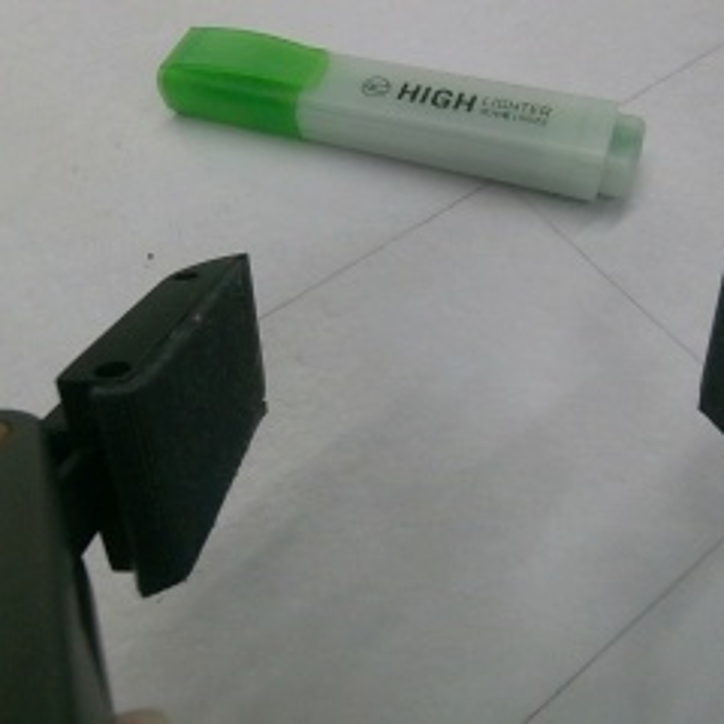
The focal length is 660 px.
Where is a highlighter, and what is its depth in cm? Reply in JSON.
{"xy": [553, 143], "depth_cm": 14.7}
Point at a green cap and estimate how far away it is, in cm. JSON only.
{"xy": [233, 79], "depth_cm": 16.0}
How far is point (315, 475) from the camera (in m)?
0.127
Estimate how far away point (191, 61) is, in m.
0.163
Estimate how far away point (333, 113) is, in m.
0.157
